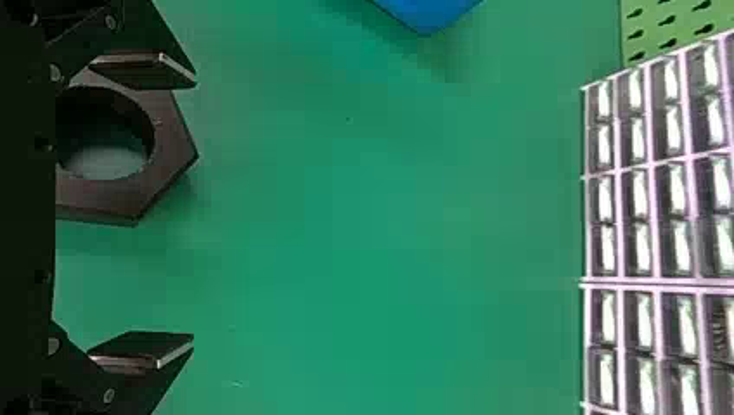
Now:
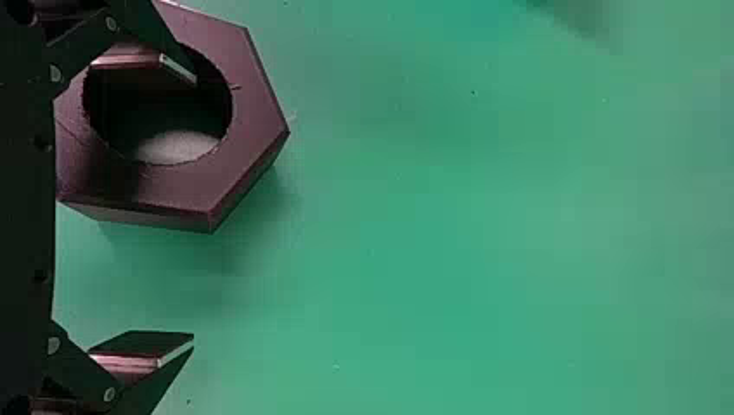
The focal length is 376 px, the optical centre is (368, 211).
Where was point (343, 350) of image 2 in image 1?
[243, 314]
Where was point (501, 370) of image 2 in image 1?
[364, 325]
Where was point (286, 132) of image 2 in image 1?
[196, 157]
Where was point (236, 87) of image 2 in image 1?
[158, 124]
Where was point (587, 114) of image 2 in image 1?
[437, 136]
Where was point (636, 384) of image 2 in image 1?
[464, 332]
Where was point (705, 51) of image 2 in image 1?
[527, 88]
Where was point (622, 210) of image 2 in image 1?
[460, 207]
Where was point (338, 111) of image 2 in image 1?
[239, 134]
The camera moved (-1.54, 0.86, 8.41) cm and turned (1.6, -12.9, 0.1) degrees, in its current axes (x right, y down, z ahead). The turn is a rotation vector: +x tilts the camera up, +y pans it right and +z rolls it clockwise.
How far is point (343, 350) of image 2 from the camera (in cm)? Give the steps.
Same point in image 1: (243, 314)
Lens distortion: small
With the camera's turn undone = (243, 314) rotated by (-1.6, 12.9, -0.1) degrees = (331, 320)
Parallax in y = 320 - 350 = -30 px
Pixels from centre = 320 - 211 = 109 px
Depth = (focal length * move down - pixels from centre * move ahead) / parallax = (376 * 0.86 - 109 * 8.41) / (-30) = (323.36 - 916.69) / (-30) = -593.33 / (-30) = 19.8 cm
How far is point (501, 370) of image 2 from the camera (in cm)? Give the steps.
Same point in image 1: (364, 325)
Lens distortion: small
With the camera's turn undone = (364, 325) rotated by (-1.6, 12.9, -0.1) degrees = (450, 339)
Parallax in x = 450 - 501 = -51 px
Pixels from centre = 450 - 368 = 82 px
Depth = (focal length * move right - pixels from centre * move ahead) / parallax = (376 * (-1.54) - 82 * 8.41) / (-51) = (-579.04 - 689.62) / (-51) = -1268.66 / (-51) = 24.9 cm
